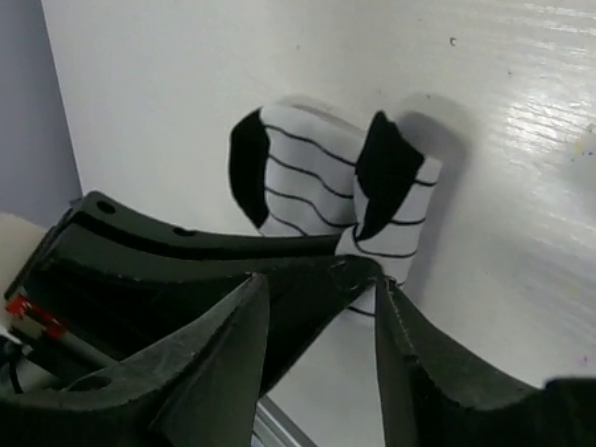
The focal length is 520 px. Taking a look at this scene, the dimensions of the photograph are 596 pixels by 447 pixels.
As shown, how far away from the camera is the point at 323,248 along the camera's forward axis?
0.719 feet

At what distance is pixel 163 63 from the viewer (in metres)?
0.368

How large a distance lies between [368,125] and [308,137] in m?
0.031

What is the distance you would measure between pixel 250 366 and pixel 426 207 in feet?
0.389

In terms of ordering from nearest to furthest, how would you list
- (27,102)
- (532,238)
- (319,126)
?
1. (532,238)
2. (319,126)
3. (27,102)

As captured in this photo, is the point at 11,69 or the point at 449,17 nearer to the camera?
the point at 449,17

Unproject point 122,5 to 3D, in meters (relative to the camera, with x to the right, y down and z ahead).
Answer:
(-0.129, -0.161, 0.394)

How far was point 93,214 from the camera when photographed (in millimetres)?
207

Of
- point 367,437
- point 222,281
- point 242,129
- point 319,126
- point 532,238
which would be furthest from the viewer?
point 367,437

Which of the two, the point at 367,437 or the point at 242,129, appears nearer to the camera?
the point at 242,129

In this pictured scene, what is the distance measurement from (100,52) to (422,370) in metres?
0.455

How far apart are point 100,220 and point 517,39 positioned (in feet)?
0.533

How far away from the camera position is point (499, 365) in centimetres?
20.8

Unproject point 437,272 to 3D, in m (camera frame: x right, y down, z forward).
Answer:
(0.060, 0.021, 0.220)

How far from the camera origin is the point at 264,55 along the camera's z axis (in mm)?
271

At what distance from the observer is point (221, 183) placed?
0.354 metres

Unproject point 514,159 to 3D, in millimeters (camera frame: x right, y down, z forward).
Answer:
(75, -22, 174)

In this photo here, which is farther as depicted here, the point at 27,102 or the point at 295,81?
the point at 27,102

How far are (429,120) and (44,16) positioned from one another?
0.537 metres

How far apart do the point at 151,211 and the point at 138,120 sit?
0.279ft

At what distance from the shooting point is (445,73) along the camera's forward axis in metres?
0.186

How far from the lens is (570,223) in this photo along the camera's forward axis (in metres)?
0.165

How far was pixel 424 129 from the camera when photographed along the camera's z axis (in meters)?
0.202
